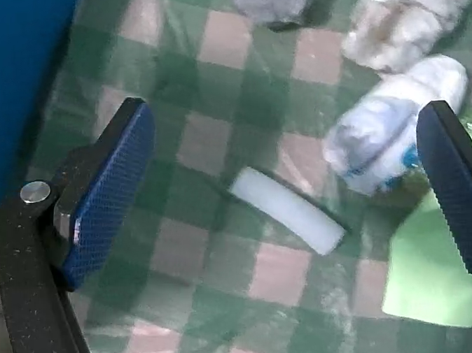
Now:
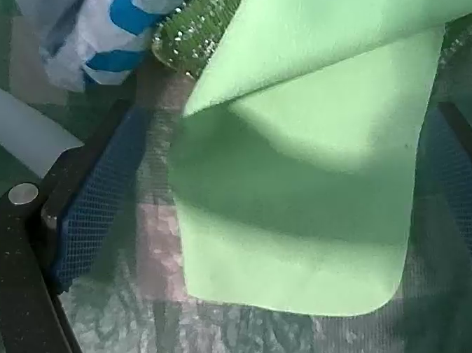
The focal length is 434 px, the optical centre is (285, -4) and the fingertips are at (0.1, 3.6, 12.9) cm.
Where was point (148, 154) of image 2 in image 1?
[373, 231]
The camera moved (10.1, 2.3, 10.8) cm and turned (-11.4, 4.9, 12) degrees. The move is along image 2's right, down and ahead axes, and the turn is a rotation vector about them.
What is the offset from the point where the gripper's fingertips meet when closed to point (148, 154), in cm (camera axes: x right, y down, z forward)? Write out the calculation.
Match in image 1: (373, 231)
Lens distortion: too large to triangulate
Depth ≈ 13.8 cm
Right of the camera ≈ -4.8 cm
Down from the camera ≈ 5.5 cm
From the fingertips = (right, down, depth) - fingertips = (-4.8, 5.5, 13.8) - (0.1, 3.6, 12.9) = (-4.9, 1.9, 0.9) cm
Is that point where the fingertips would close? no
